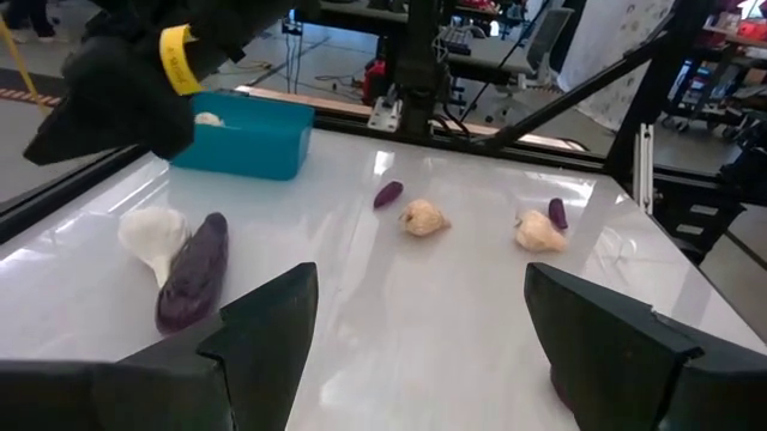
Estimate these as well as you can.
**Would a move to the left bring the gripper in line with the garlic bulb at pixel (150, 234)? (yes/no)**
Yes

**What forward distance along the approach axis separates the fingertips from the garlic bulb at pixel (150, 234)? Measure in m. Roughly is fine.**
Approx. 0.21 m

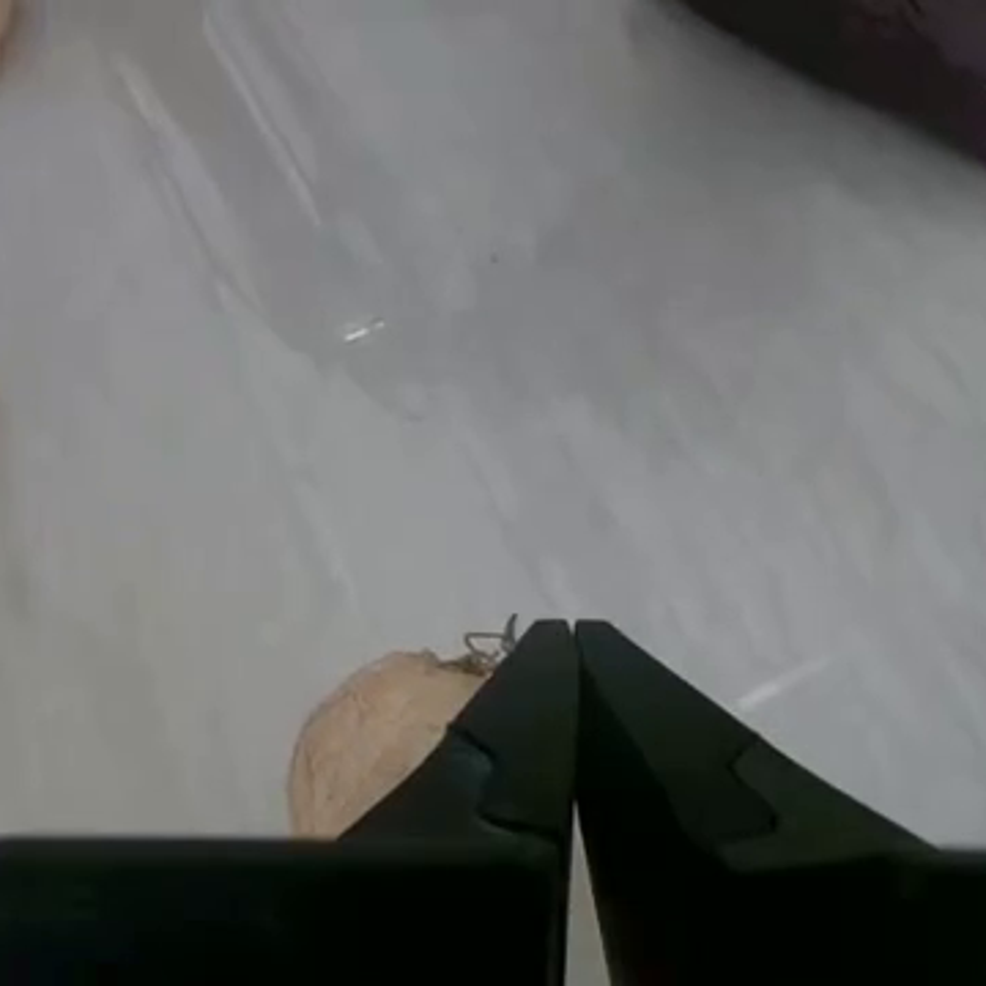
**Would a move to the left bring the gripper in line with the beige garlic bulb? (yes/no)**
Yes

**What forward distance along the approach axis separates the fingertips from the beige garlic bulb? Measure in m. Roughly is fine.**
Approx. 0.01 m

